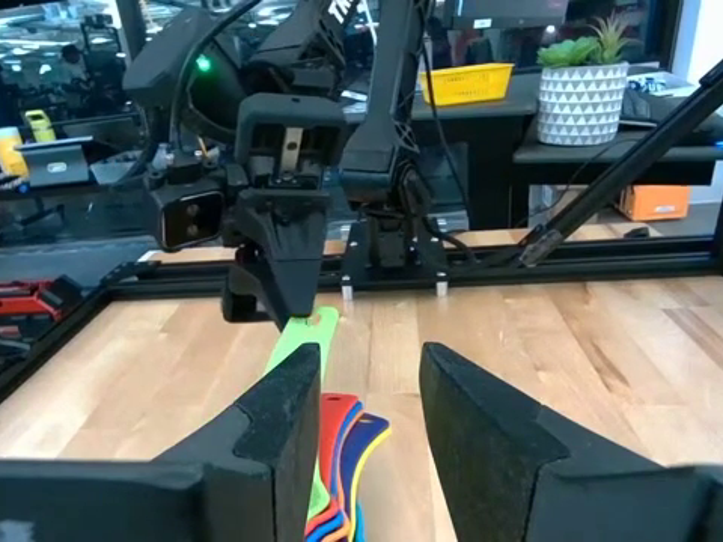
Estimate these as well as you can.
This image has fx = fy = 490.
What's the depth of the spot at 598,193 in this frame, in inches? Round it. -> Approximately 21 in
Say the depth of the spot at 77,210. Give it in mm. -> Approximately 3317 mm
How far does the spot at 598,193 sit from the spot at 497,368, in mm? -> Approximately 227 mm
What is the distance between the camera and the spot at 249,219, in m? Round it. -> Approximately 0.30 m
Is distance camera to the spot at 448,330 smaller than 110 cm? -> Yes
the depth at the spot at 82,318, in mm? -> Approximately 553 mm
